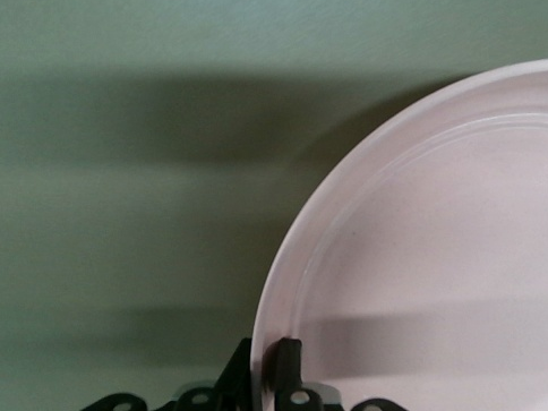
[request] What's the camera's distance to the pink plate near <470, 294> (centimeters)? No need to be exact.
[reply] 16 centimeters
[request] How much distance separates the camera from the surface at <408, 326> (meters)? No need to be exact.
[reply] 0.16 meters
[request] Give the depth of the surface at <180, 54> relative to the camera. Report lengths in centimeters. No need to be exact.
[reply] 13 centimeters
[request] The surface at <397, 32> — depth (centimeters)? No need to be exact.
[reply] 13 centimeters
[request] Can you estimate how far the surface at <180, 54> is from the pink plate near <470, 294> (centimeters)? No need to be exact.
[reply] 13 centimeters
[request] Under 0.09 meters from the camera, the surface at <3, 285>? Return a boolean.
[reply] false
